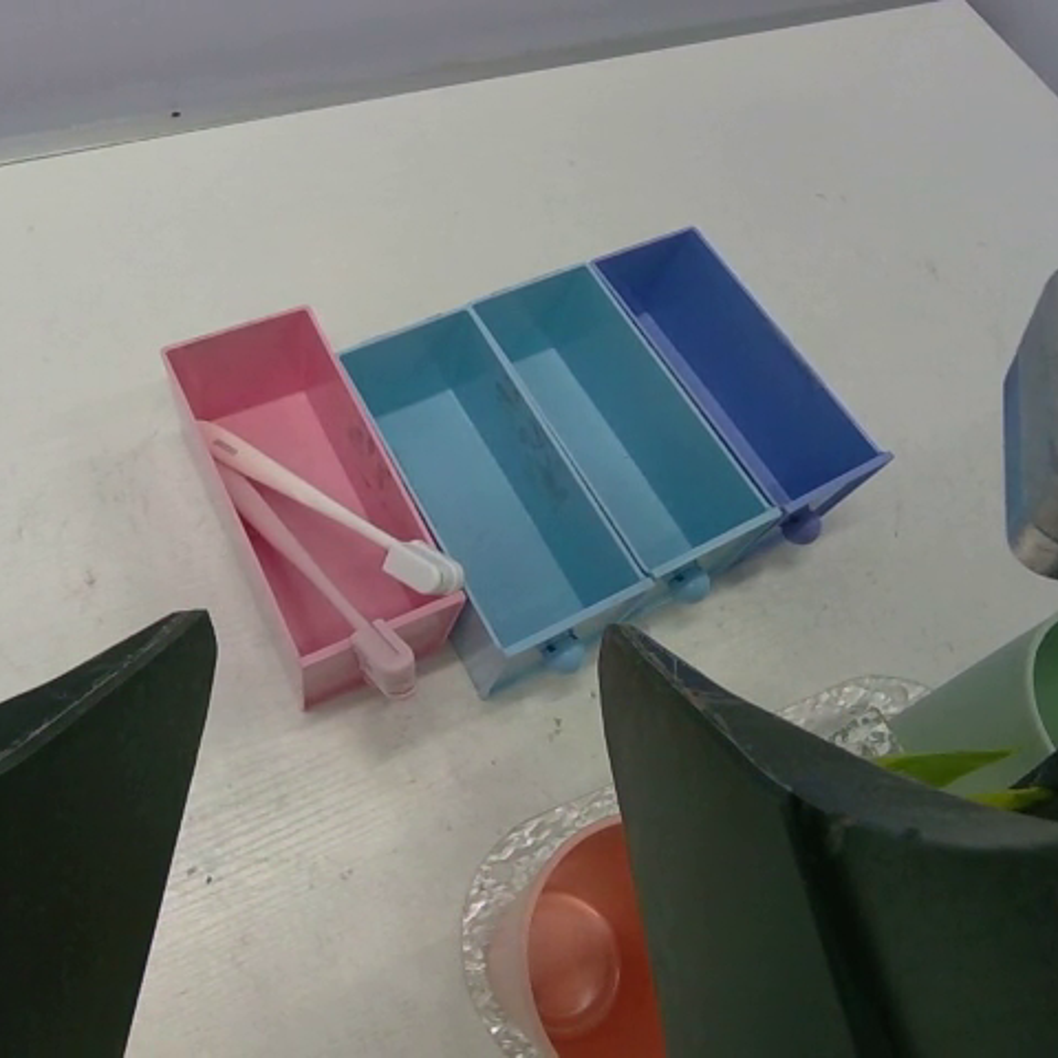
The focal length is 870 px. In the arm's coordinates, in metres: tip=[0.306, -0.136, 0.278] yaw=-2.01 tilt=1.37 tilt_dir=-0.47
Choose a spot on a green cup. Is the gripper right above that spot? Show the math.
Green cup: at (1021, 699)
Spot straight below the gripper: (341, 852)
Gap right in the image ≈ 0.239 m
Gap up in the image ≈ 0.043 m
Image right, in the arm's axes = (cos(yaw), sin(yaw)) = (cos(-2.01), sin(-2.01)) = (-0.425, -0.905)
Image up, in the arm's axes = (-sin(yaw), cos(yaw)) = (0.905, -0.425)
Move = gap right × image right + gap up × image up = 0.239 × (-0.425, -0.905) + 0.043 × (0.905, -0.425) = (-0.063, -0.235) m
Goal = tip + move = (0.306, -0.136) + (-0.063, -0.235) = (0.243, -0.371) m
Distance to move = √((-0.063)² + (-0.235)²) = 0.243 m
Lined up (within 0.02 m)? 0.243 ≥ 0.02, so no
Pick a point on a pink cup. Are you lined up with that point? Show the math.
Pink cup: at (565, 957)
Spot straight below the gripper: (341, 852)
Gap right in the image ≈ 0.099 m
Gap up in the image ≈ -0.041 m
Image right, in the arm's axes = (cos(yaw), sin(yaw)) = (cos(-2.01), sin(-2.01)) = (-0.425, -0.905)
Image up, in the arm's axes = (-sin(yaw), cos(yaw)) = (0.905, -0.425)
Move = gap right × image right + gap up × image up = 0.099 × (-0.425, -0.905) + (-0.041) × (0.905, -0.425) = (-0.079, -0.072) m
Goal = tip + move = (0.306, -0.136) + (-0.079, -0.072) = (0.227, -0.208) m
Distance to move = √((-0.079)² + (-0.072)²) = 0.107 m
Lined up (within 0.02 m)? 0.107 ≥ 0.02, so no
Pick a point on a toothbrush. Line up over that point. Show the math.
Toothbrush: at (415, 563)
Spot straight below the gripper: (341, 852)
Gap right in the image ≈ 0.020 m
Gap up in the image ≈ 0.101 m
Image right, in the arm's axes = (cos(yaw), sin(yaw)) = (cos(-2.01), sin(-2.01)) = (-0.425, -0.905)
Image up, in the arm's axes = (-sin(yaw), cos(yaw)) = (0.905, -0.425)
Move = gap right × image right + gap up × image up = 0.020 × (-0.425, -0.905) + 0.101 × (0.905, -0.425) = (0.083, -0.061) m
Goal = tip + move = (0.306, -0.136) + (0.083, -0.061) = (0.389, -0.197) m
Distance to move = √(0.083² + (-0.061)²) = 0.103 m
Lined up before moving (within 0.02 m)? 0.103 ≥ 0.02, so no
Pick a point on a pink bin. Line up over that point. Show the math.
Pink bin: at (267, 380)
Spot straight below the gripper: (341, 852)
Gap right in the image ≈ -0.055 m
Gap up in the image ≈ 0.227 m
Image right, in the arm's axes = (cos(yaw), sin(yaw)) = (cos(-2.01), sin(-2.01)) = (-0.425, -0.905)
Image up, in the arm's axes = (-sin(yaw), cos(yaw)) = (0.905, -0.425)
Move = gap right × image right + gap up × image up = -0.055 × (-0.425, -0.905) + 0.227 × (0.905, -0.425) = (0.229, -0.047) m
Goal = tip + move = (0.306, -0.136) + (0.229, -0.047) = (0.535, -0.183) m
Distance to move = √(0.229² + (-0.047)²) = 0.234 m
Lined up before moving (within 0.02 m)? 0.234 ≥ 0.02, so no
